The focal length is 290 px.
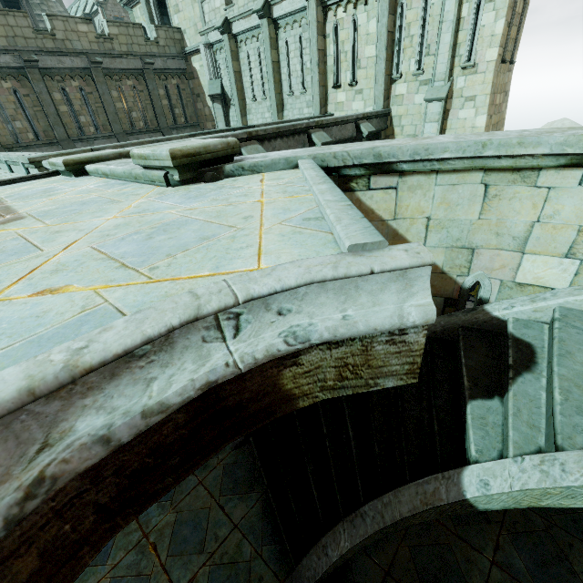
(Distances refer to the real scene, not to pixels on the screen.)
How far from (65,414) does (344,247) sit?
3.84ft

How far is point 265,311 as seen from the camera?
1.11m

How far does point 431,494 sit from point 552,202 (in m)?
3.28

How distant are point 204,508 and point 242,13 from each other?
22332 mm

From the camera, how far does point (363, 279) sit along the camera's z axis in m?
1.16

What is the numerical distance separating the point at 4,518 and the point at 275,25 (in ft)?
69.3

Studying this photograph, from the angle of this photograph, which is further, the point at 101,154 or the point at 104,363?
the point at 101,154

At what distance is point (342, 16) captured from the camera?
530 inches

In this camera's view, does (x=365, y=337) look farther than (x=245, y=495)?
No

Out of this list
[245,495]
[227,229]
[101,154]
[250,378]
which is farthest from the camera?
[101,154]

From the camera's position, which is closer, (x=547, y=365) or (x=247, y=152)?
(x=547, y=365)

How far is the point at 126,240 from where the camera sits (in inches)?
72.8

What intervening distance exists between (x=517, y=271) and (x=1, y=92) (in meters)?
23.4

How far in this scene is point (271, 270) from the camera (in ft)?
3.87

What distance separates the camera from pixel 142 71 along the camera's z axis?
63.2 feet

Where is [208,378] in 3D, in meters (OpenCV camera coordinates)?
(-0.28, 0.30, 0.99)

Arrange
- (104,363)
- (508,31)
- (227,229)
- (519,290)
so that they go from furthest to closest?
(508,31)
(519,290)
(227,229)
(104,363)

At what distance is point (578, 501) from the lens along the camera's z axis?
177 cm

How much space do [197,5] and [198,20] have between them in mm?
717

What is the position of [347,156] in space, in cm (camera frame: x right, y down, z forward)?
(66, -160, 345)

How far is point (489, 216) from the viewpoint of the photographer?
357 cm

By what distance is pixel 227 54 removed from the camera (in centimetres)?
1800

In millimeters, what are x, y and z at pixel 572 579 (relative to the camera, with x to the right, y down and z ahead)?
(3354, 3440, 3479)
